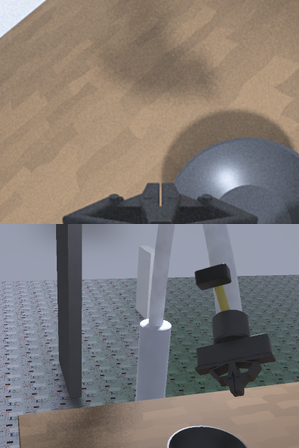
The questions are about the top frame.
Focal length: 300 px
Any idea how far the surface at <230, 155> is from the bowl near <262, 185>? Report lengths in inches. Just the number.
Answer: 1.5
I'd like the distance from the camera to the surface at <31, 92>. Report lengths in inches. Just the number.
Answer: 21.2
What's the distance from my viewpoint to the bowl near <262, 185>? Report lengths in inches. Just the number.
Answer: 10.4
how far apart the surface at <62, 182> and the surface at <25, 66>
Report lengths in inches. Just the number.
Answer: 12.3
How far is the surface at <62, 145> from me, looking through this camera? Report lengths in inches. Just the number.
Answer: 16.6
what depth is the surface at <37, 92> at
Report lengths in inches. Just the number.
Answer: 20.8
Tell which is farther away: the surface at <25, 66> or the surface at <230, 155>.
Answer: surface at <25, 66>
